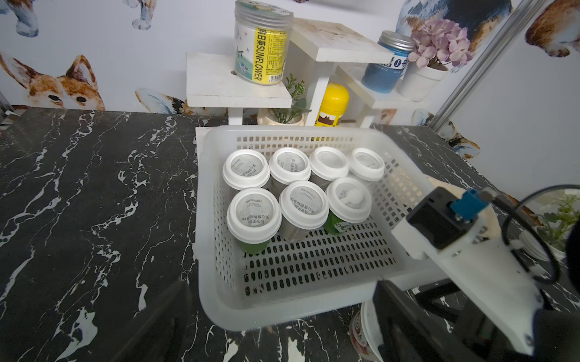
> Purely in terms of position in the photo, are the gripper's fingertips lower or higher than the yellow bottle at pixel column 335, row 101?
lower
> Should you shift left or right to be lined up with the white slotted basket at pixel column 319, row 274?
right
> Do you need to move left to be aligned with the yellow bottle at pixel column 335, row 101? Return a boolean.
false
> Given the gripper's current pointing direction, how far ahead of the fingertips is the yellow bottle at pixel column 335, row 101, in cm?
37.9 cm
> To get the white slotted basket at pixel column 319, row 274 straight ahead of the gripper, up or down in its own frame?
down
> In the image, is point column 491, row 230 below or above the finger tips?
above
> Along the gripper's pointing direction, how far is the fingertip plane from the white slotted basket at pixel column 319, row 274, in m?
0.142 m
